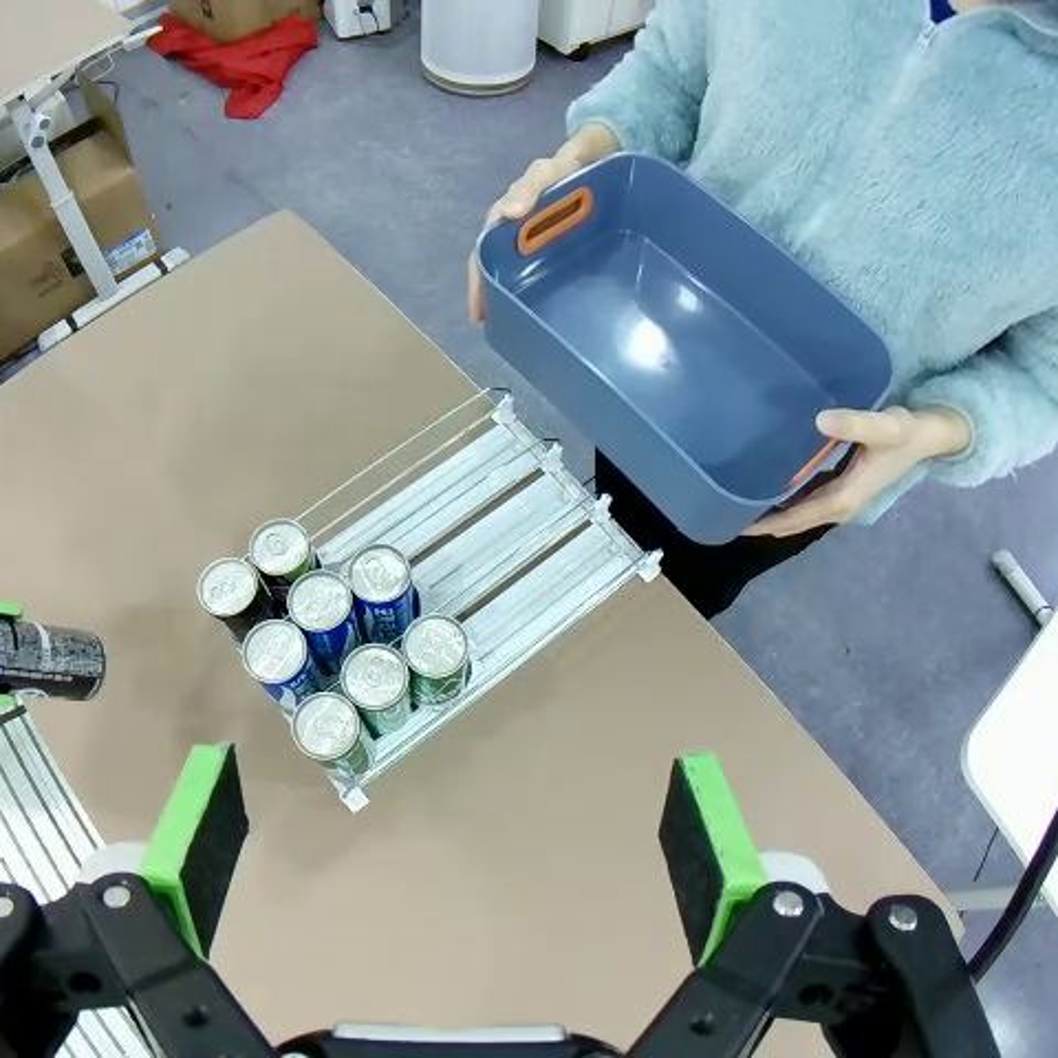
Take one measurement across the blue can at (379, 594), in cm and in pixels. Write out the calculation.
True size ~ 4.5 cm
Endpoints: (358, 600), (414, 586)
Size in the image = sqrt((414 - 358)**2 + (600 - 586)**2) = 58 px
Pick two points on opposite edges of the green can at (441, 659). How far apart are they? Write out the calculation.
True size ~ 4.7 cm
Endpoints: (408, 667), (468, 653)
Size in the image = sqrt((468 - 408)**2 + (667 - 653)**2) = 62 px
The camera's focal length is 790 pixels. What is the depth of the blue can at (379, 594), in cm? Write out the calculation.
Distance = focal length * true size / size in the image = 790 * 4.5 / 58 = 61.3 cm
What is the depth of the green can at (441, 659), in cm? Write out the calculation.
Distance = focal length * true size / size in the image = 790 * 4.7 / 62 = 59.9 cm
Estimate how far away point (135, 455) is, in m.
0.841
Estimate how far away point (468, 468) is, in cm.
82.2
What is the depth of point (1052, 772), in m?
0.682
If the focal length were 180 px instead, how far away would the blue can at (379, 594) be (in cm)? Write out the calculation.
Distance = focal length * true size / size in the image = 180 * 4.5 / 58 = 14.0 cm
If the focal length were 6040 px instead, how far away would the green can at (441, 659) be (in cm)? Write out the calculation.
Distance = focal length * true size / size in the image = 6040 * 4.7 / 62 = 457.9 cm
